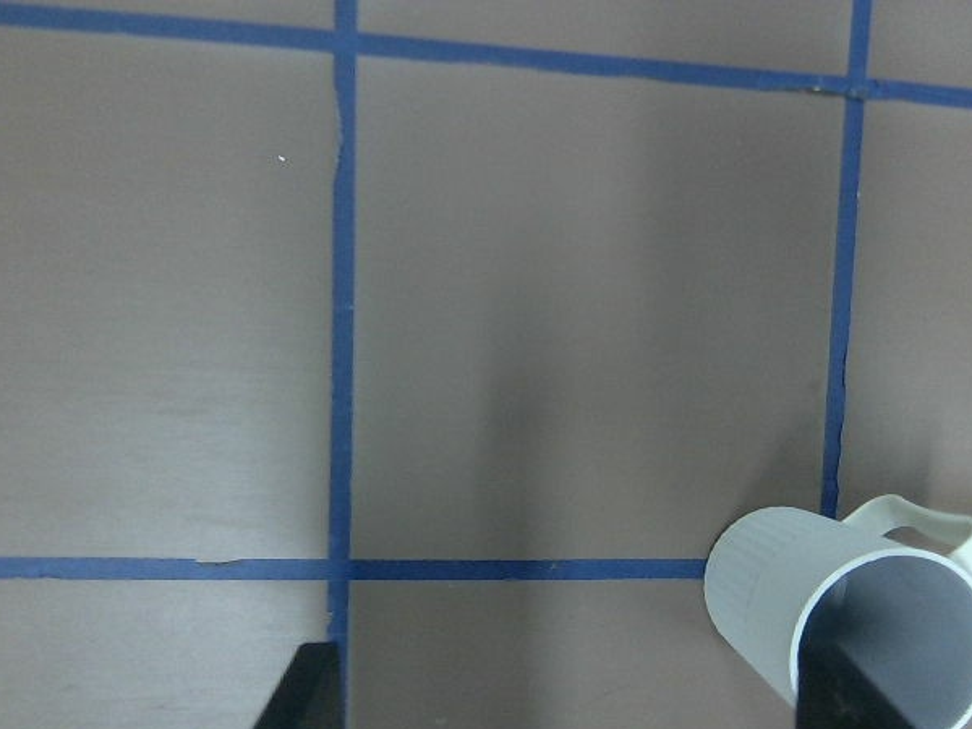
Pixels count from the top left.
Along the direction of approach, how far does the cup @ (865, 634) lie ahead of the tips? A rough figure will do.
The cup @ (865, 634) lies ahead of the gripper tips, along the gripper axis, by 0.21 metres.

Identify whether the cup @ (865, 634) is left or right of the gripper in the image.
To grasp the cup @ (865, 634), the jaws have to slide right.

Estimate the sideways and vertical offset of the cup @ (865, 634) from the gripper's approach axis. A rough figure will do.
The in-plane displacement from the gripper axis to the cup @ (865, 634) amounts to 0.17 metres to the right and 0.09 metres down.

